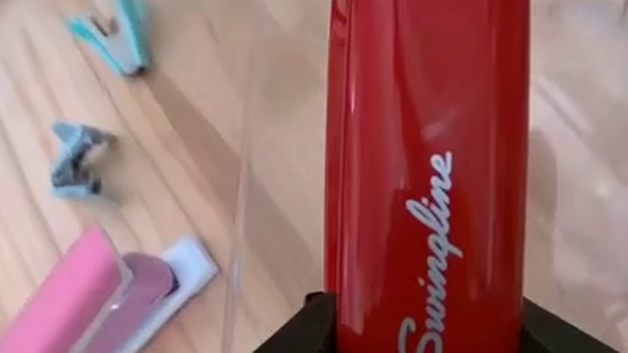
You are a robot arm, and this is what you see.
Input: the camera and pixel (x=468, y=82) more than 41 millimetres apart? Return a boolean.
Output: True
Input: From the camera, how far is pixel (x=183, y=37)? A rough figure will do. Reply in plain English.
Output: Maybe 371 millimetres.
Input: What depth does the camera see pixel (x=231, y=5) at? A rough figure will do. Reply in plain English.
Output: Close to 360 millimetres.
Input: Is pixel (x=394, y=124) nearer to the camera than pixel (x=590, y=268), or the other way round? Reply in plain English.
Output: Pixel (x=394, y=124), by the look of it.
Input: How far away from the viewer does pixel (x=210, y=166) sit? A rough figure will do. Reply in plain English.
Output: I'd estimate 339 millimetres.
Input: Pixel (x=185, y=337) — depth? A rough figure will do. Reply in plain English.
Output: Approximately 319 millimetres.
